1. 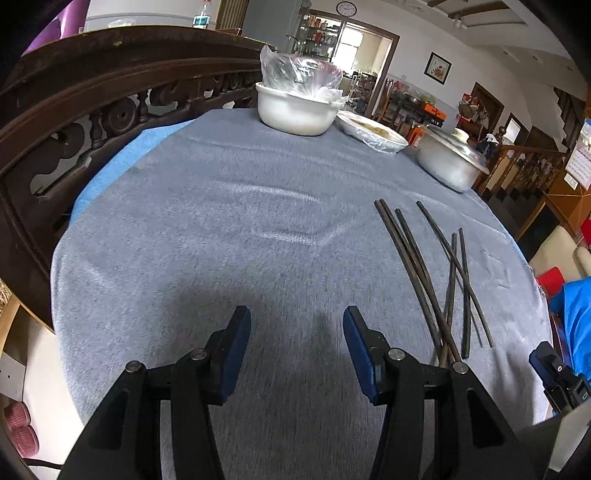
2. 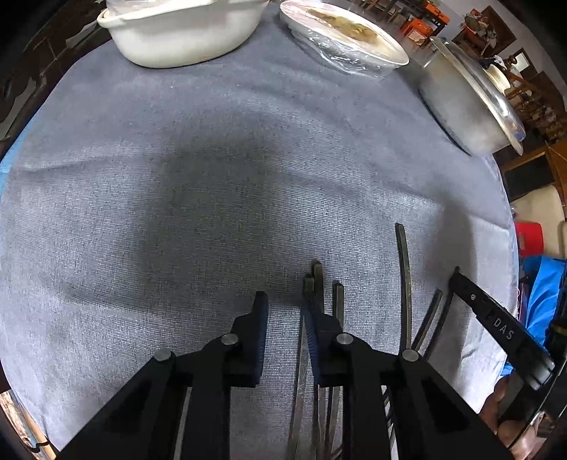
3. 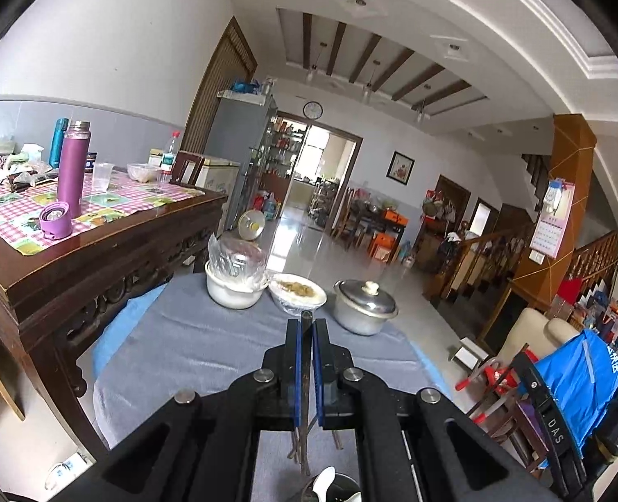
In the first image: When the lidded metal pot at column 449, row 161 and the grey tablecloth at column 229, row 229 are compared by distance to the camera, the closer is the grey tablecloth.
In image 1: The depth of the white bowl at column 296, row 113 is thirty-five centimetres.
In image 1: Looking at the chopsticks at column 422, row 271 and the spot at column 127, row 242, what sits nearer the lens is the spot at column 127, row 242.
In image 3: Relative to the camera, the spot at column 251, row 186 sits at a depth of three hundred fifty-eight centimetres.
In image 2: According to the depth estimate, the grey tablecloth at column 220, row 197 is thirteen centimetres from the camera.
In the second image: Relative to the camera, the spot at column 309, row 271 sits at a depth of fourteen centimetres.
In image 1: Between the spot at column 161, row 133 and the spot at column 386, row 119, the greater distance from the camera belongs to the spot at column 386, row 119.
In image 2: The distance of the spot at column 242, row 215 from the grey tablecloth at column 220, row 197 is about two centimetres.
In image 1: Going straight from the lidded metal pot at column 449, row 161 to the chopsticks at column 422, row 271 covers thirty-seven centimetres.
